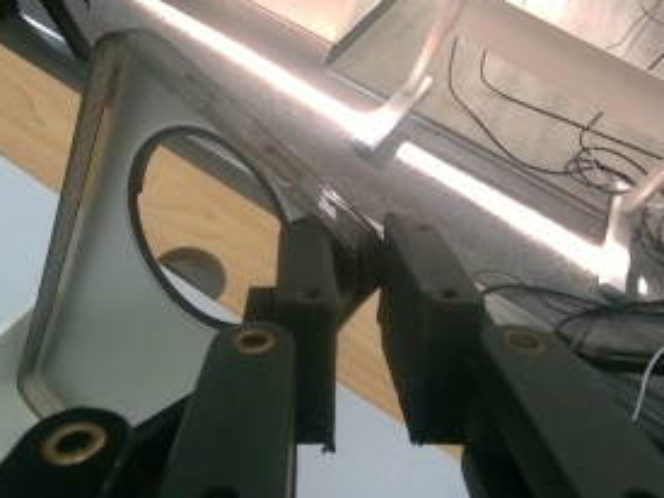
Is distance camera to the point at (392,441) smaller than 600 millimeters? Yes
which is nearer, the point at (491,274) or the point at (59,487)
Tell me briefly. Should be the point at (59,487).
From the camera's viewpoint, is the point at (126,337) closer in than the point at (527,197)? Yes
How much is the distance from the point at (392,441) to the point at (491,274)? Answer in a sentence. They're about 1103 millimeters apart.
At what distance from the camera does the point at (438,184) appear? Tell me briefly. 1487 millimeters or so.
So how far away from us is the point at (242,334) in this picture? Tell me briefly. 72 millimeters, roughly.
